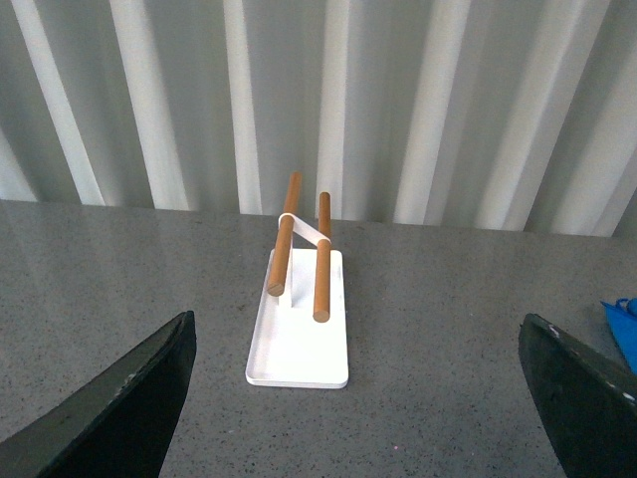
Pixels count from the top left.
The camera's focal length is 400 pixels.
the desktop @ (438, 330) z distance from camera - 49.2 centimetres
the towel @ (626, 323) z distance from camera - 47.8 centimetres
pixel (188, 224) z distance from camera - 68.9 centimetres
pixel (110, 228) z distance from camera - 66.8 centimetres
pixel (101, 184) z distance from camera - 70.8 centimetres
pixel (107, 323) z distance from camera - 47.7 centimetres
